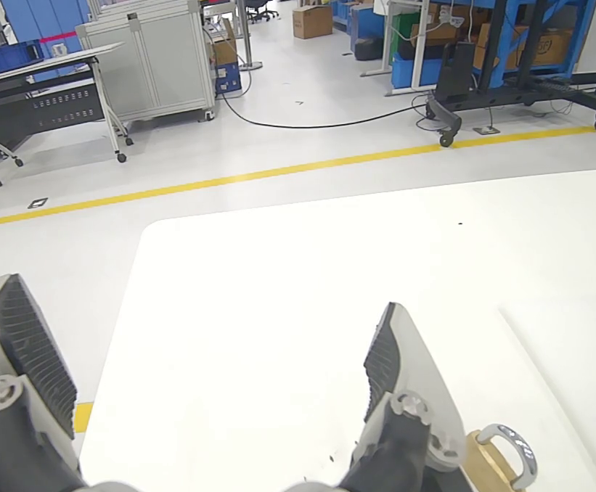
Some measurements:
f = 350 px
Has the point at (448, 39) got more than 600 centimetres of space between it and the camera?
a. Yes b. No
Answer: b
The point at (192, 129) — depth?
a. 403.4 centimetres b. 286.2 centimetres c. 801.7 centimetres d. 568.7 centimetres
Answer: b
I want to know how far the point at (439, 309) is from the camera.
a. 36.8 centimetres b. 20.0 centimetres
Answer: a
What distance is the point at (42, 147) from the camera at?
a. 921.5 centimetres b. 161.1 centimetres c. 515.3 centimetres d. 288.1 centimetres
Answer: d
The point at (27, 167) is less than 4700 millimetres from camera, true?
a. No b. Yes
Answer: b
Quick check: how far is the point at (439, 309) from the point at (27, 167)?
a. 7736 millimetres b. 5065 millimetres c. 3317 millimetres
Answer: c
